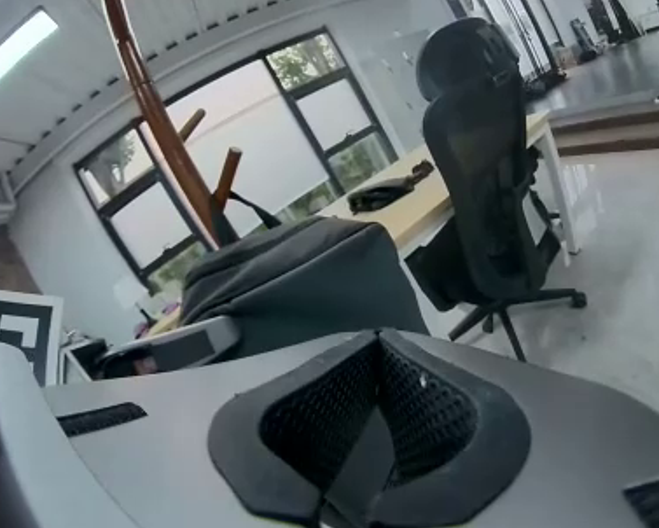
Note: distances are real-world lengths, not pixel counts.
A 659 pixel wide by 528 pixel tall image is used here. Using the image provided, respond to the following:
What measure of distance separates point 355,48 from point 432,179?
8.619 ft

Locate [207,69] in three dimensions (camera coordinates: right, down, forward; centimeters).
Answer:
(-138.0, -193.9, 221.8)

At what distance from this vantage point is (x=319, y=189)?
9.784 ft

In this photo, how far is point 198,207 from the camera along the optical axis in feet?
0.997

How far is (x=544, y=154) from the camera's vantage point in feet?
2.447

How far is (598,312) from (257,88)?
3.315 metres

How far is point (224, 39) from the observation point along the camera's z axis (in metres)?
1.954

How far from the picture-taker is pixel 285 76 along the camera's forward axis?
97.46 inches

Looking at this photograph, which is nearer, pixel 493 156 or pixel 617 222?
pixel 493 156

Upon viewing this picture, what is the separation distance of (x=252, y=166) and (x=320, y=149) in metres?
0.792

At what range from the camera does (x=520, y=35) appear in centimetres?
254.6

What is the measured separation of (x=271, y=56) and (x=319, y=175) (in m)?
1.479

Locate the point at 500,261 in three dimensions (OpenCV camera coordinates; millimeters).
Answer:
(458, 10, 627)

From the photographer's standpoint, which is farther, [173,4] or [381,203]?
[173,4]

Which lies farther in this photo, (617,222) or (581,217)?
(581,217)

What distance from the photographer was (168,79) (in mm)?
2078

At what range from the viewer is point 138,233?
2.627 meters

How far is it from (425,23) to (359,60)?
3.885 ft

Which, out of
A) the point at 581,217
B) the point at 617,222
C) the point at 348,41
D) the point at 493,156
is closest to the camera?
the point at 493,156

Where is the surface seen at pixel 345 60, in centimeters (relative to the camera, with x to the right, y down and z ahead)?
(10.8, -236.5, 250.8)

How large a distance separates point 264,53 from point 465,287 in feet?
10.158

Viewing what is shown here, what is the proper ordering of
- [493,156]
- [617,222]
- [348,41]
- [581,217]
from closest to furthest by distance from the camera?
[493,156] < [617,222] < [581,217] < [348,41]

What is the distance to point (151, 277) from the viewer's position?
2.774 meters
